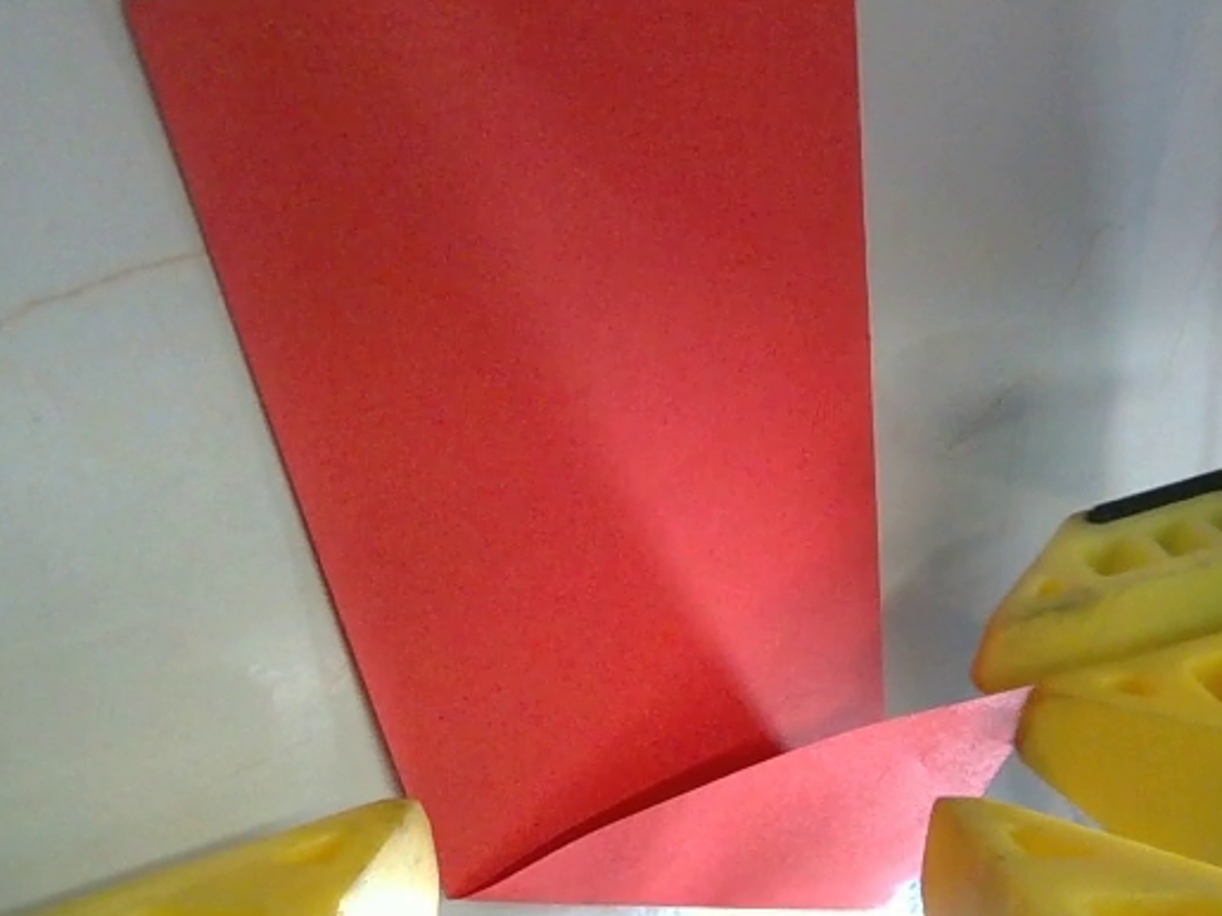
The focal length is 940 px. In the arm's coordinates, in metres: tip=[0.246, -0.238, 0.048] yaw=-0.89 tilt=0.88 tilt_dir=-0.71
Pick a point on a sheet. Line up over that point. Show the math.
Sheet: pixel (570, 406)
Spot straight below the gripper: (473, 735)
Offset right in the picture ≈ 0.017 m
Offset up in the picture ≈ 0.039 m
Picture right, in the arm's axes = (cos(yaw), sin(yaw)) = (cos(-0.89), sin(-0.89)) = (0.629, -0.777)
Picture up, in the arm's axes = (-sin(yaw), cos(yaw)) = (0.777, 0.629)
Move = offset right × picture right + offset up × picture up = 0.017 × (0.629, -0.777) + 0.039 × (0.777, 0.629) = (0.041, 0.011) m
New position = tip + move = (0.246, -0.238) + (0.041, 0.011) = (0.287, -0.227) m
Length of the move = √(0.041² + 0.011²) = 0.042 m
Already lined up (within 0.02 m)? 0.042 ≥ 0.02, so no
